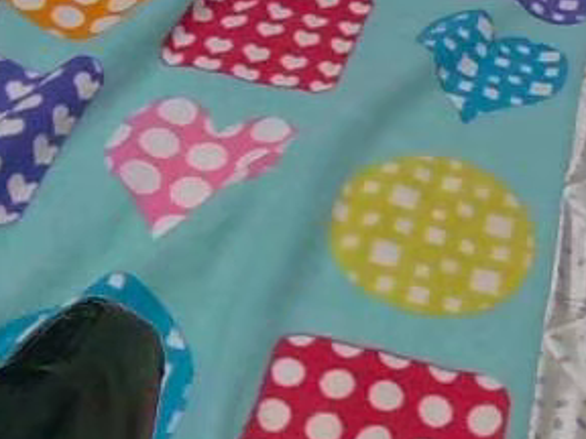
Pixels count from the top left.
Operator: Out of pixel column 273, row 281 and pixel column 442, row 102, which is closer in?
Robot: Pixel column 273, row 281.
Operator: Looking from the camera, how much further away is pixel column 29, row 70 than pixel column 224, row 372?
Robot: 6.0 in.
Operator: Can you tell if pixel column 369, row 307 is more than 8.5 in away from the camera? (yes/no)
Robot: Yes.
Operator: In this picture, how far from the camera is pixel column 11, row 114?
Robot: 22.0 in.
